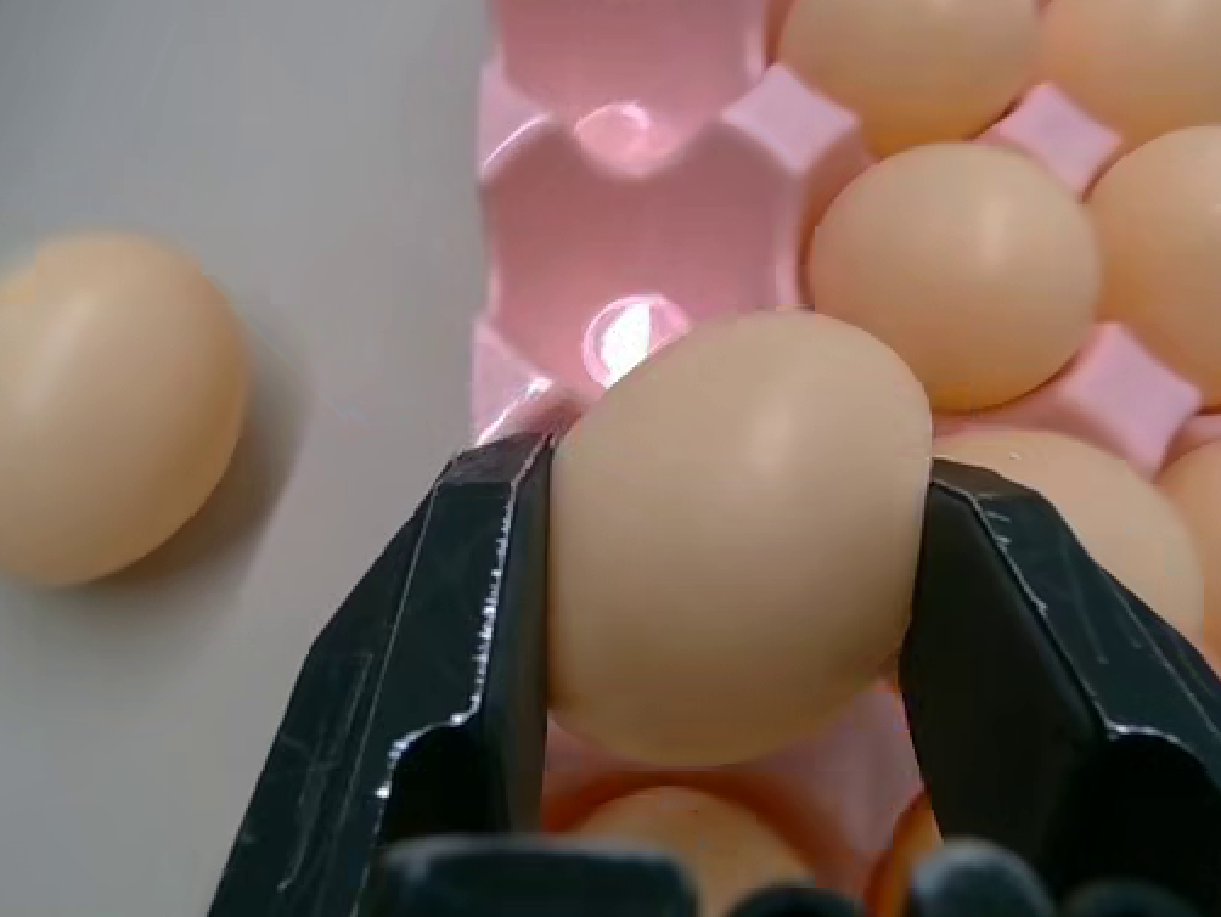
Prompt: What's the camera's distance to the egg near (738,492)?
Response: 0.082m

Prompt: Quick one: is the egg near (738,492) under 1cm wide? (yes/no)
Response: no

